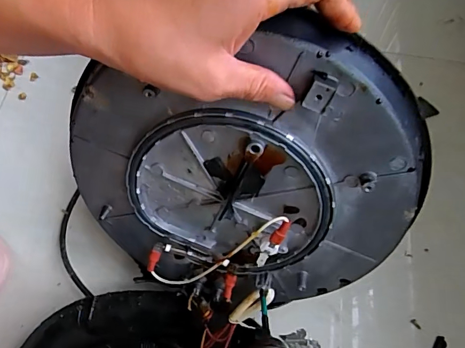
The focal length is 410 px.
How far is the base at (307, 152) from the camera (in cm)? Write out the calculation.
Edge pixels: (68, 152), (431, 152)
Physical size: about 27.9 cm
Apparent size = 431 - 68 = 363 px
Distance from the camera = focal length * physical size / apparent size = 410 * 27.9 / 363 = 31.5 cm
